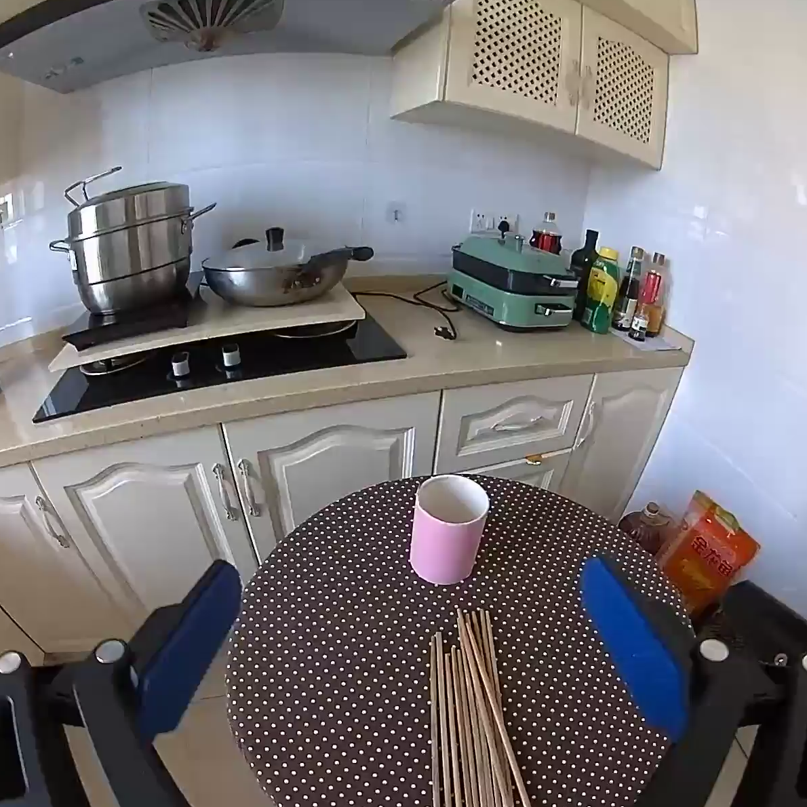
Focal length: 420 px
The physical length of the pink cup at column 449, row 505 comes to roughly 130mm.
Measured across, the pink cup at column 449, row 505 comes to 75mm.
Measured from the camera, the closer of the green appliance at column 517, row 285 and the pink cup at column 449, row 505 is the pink cup.
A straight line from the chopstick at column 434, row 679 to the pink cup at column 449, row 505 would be 202mm long.
